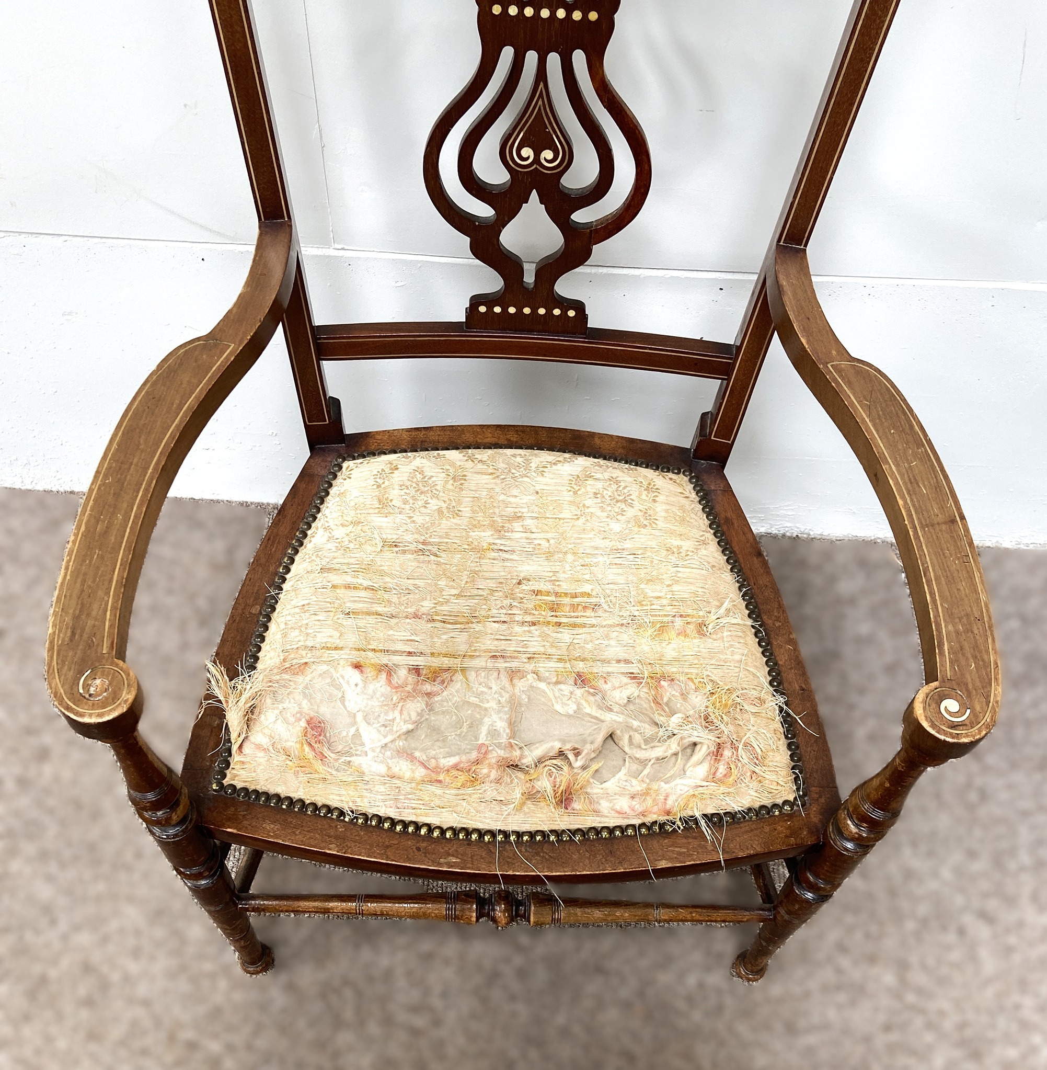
What size is the upholstered seat near 510,649 along its longest edge? (Unit: cm) Round it. Don't use digits. -> forty-four centimetres
what is distance between the horizontal back rail near 528,348 and the upholstered seat near 510,649
(Unit: cm) Round it. Don't use digits. -> twenty-eight centimetres
